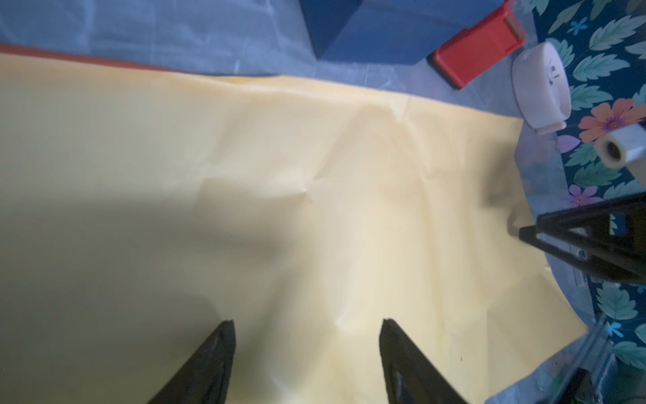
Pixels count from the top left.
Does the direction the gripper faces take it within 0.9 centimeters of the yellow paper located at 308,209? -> No
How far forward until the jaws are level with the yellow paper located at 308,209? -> Estimated 6.5 centimeters.
